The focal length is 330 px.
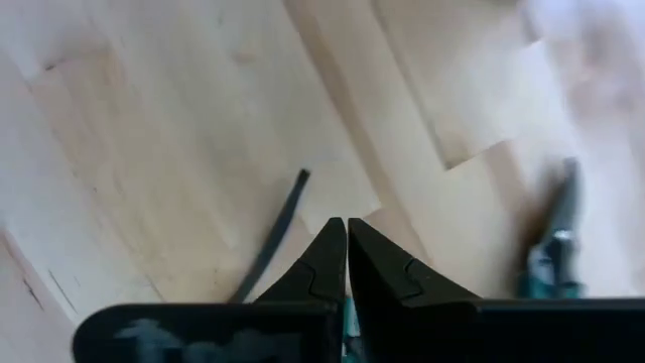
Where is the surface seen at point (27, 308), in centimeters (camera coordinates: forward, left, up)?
(17.2, 15.4, -6.8)

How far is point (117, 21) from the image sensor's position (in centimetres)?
16.1

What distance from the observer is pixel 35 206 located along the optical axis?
16.6 centimetres

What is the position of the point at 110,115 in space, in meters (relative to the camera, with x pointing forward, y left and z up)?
(0.165, 0.107, 0.032)

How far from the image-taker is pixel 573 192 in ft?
0.677

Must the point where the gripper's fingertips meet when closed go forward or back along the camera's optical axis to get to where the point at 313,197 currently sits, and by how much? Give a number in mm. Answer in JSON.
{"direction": "forward", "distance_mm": 76}

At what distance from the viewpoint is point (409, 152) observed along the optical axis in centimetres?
18.9

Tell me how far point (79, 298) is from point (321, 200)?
141 mm

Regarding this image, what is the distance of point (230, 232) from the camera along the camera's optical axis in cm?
18.1

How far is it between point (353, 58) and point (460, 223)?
0.116 meters

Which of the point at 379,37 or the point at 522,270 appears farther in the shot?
the point at 522,270

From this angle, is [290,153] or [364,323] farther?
[290,153]

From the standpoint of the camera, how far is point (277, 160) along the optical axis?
18.0 centimetres

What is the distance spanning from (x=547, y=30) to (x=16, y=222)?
1.021 feet

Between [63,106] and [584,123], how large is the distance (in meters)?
0.296

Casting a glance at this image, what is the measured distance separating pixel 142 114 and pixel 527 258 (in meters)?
0.242

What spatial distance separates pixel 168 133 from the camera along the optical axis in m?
0.171

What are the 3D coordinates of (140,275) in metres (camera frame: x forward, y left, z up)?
(0.178, 0.098, -0.053)

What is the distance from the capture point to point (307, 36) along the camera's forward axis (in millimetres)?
175

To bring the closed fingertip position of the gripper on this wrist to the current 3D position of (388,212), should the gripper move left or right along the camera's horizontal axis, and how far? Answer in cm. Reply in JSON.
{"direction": "right", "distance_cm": 2.9}

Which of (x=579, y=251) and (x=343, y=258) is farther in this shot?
(x=579, y=251)

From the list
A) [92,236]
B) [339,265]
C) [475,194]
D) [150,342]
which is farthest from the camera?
[475,194]

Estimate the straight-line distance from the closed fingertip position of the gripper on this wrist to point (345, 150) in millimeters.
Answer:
83

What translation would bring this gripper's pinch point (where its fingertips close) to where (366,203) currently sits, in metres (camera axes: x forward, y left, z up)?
(0.080, -0.016, 0.005)

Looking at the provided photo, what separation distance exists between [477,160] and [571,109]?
7.0cm

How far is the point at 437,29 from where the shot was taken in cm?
18.4

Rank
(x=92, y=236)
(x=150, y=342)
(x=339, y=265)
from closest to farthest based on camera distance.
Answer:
(x=150, y=342), (x=339, y=265), (x=92, y=236)
